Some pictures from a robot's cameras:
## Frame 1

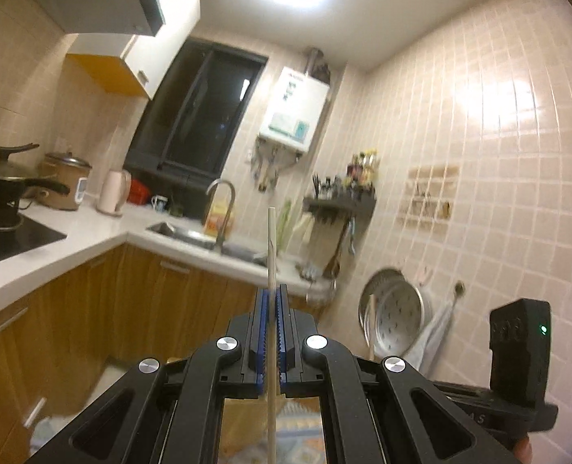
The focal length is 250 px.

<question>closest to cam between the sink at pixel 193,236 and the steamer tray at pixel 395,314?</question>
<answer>the steamer tray</answer>
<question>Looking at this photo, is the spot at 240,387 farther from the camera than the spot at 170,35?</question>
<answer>no</answer>
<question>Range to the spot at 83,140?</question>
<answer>41.1 in</answer>
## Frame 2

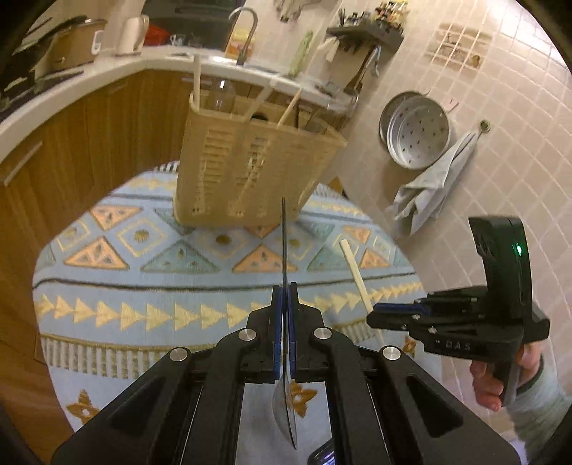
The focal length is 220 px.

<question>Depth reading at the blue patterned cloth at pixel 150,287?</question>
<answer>7.4 in</answer>
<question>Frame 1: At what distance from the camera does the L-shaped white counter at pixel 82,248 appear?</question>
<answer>22.3 in</answer>
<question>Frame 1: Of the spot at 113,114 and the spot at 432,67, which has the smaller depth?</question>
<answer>the spot at 432,67</answer>
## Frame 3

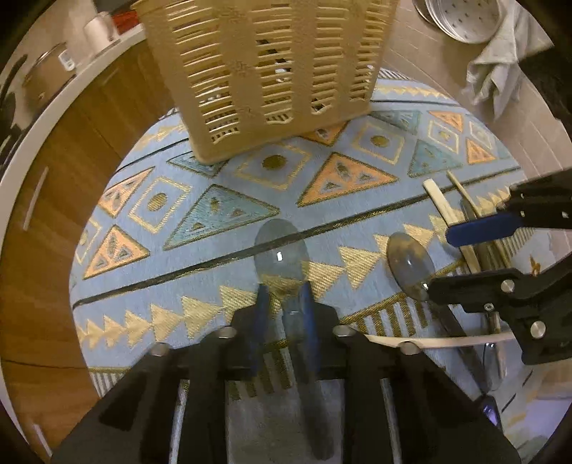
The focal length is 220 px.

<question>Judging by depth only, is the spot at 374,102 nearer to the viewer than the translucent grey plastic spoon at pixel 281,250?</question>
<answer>no</answer>
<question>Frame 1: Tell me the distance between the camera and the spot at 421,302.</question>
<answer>24.4 in</answer>
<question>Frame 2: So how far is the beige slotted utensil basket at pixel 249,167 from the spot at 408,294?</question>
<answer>13.6 in</answer>
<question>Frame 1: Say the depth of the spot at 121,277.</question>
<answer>38.4 in</answer>
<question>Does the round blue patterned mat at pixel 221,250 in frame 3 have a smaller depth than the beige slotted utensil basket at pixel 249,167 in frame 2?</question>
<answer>yes</answer>
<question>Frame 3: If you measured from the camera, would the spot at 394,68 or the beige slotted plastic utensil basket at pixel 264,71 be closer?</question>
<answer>the beige slotted plastic utensil basket at pixel 264,71</answer>
